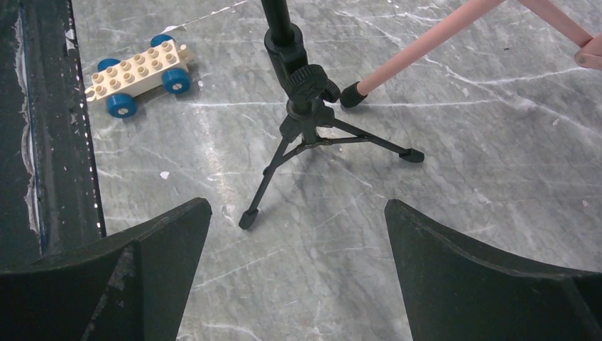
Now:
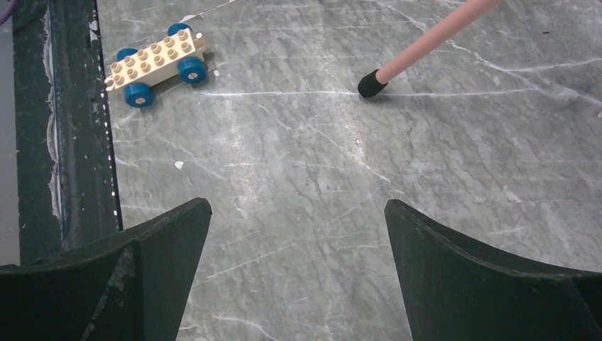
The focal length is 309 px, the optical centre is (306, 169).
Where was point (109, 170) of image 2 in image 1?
[91, 182]
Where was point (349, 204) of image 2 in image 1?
[334, 209]
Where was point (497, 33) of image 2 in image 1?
[464, 49]
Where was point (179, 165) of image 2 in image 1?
[164, 176]
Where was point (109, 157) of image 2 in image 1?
[91, 168]
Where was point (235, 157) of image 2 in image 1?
[222, 166]
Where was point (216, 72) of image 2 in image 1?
[201, 83]
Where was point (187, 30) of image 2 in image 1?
[171, 42]
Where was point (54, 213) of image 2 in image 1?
[31, 227]
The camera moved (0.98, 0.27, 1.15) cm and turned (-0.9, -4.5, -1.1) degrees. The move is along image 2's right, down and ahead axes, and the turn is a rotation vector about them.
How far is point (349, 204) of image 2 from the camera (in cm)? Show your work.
Match in image 1: (334, 209)
Lens distortion: small
Without the rotation = (334, 209) rotated by (0.9, 4.5, 1.1) degrees = (358, 205)
Parallax in x = 358 - 349 = 9 px, too small to triangulate
Estimated depth ≈ 27.6 cm
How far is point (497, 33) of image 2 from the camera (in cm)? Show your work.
Match in image 1: (464, 49)
Lens distortion: small
Without the rotation = (464, 49) rotated by (0.9, 4.5, 1.1) degrees = (500, 41)
Parallax in y = 41 - 33 = 8 px, too small to triangulate
Estimated depth ≈ 28.7 cm
